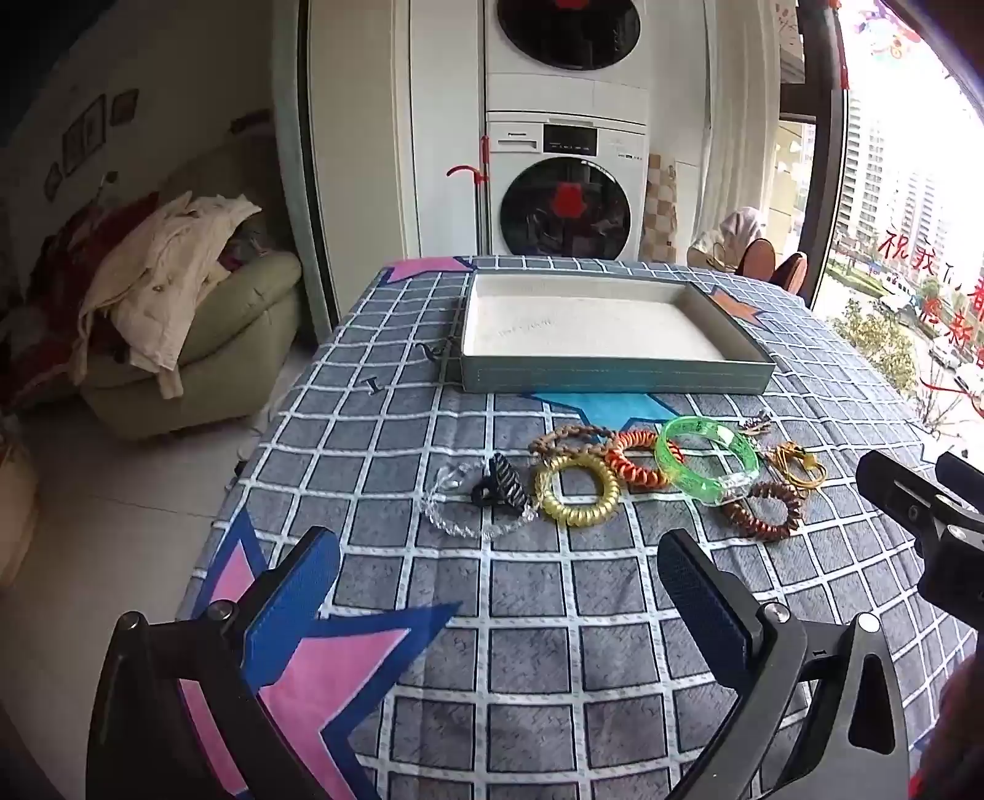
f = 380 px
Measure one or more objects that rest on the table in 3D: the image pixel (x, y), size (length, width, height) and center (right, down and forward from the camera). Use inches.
- brown braided bracelet: [741, 517]; [1.8, 1.6, 0.9]; [6.7, 2.7, 7.3] in
- black hair claw clip: [503, 485]; [1.2, 0.9, 1.0]; [0.2, 2.0, 8.4] in

